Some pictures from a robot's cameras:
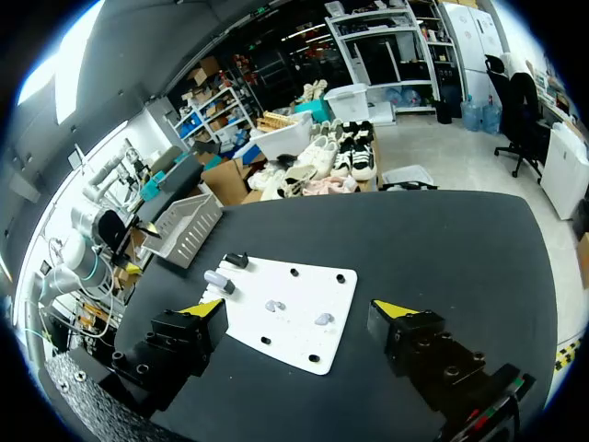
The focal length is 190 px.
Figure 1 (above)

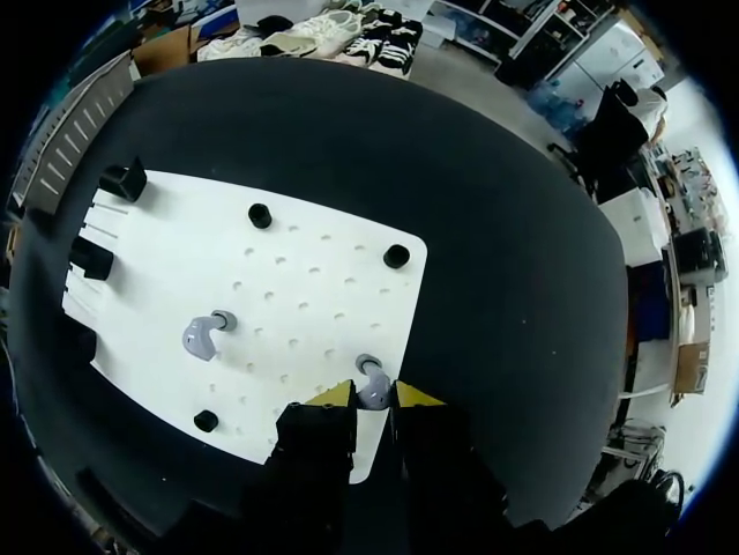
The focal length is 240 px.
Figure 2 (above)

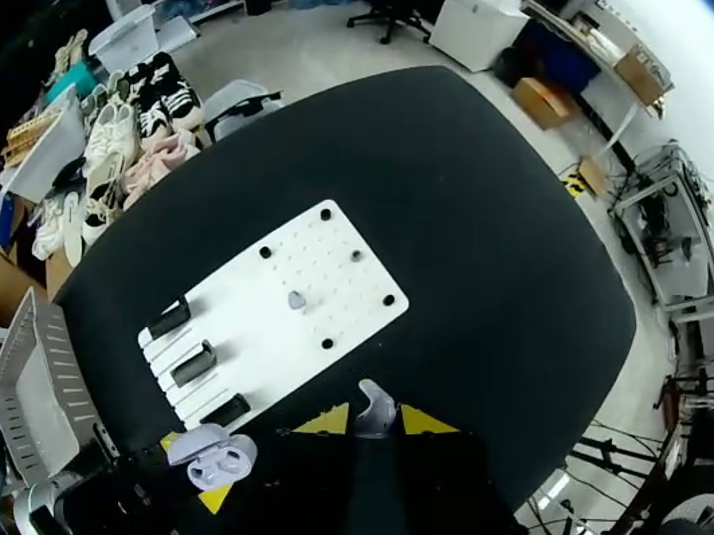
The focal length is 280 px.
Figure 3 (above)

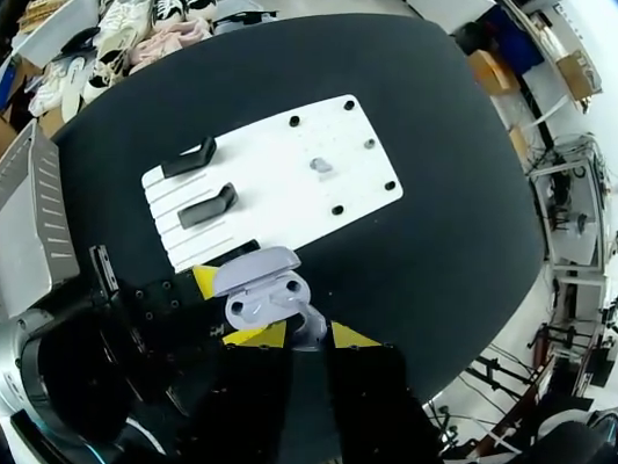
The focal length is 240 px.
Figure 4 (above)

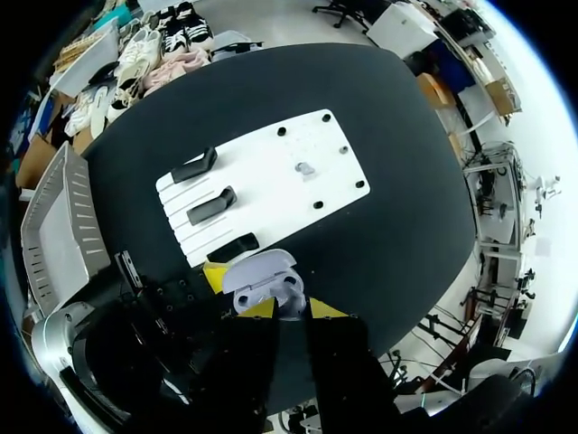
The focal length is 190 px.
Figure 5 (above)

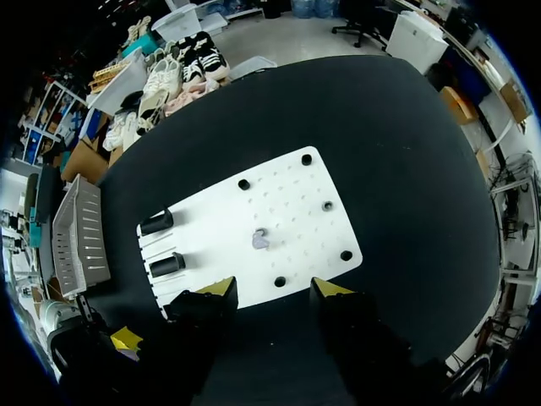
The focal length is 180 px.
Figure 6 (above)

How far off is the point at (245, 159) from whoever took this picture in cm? 23 cm
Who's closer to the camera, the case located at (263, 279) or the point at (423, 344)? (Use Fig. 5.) the case located at (263, 279)
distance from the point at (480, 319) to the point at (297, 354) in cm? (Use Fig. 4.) 34 cm
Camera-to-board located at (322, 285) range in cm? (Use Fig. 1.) 28 cm
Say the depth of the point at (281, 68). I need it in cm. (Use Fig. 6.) 25 cm
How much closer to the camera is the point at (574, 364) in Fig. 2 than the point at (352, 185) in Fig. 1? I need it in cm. 52 cm
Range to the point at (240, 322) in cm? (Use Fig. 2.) 12 cm
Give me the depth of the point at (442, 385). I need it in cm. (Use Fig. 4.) 33 cm
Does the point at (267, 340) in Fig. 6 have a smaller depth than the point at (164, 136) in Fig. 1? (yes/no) yes
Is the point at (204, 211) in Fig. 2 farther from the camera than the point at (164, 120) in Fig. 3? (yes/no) no
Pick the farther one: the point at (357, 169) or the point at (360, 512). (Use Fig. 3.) the point at (357, 169)
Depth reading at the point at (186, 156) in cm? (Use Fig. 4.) 23 cm
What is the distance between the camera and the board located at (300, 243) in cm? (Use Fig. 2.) 13 cm
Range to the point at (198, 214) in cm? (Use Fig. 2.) 12 cm
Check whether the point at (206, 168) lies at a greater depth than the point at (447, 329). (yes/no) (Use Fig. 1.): yes
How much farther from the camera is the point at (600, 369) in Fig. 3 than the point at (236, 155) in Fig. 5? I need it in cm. 7 cm
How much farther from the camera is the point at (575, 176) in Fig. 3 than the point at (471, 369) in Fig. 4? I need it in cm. 50 cm
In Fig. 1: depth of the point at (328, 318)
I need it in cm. 22 cm
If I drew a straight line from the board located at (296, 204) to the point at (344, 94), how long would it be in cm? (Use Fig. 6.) 20 cm
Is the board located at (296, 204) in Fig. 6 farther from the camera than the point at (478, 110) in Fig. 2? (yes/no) no
